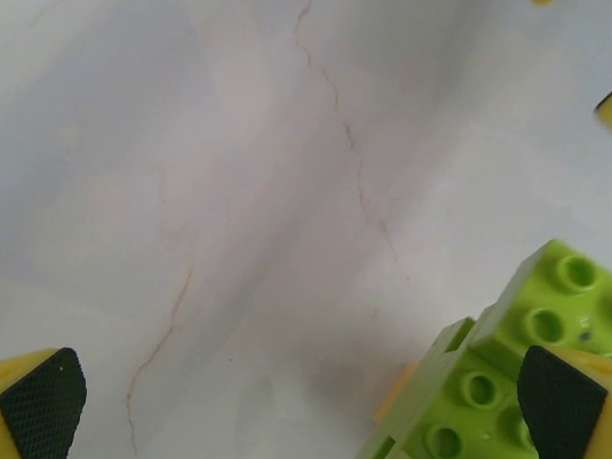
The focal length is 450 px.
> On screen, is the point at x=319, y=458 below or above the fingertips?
below
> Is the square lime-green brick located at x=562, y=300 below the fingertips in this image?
no
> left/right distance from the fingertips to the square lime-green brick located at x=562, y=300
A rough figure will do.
6 cm to the right
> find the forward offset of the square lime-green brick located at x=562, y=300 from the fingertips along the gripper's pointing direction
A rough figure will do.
2 cm
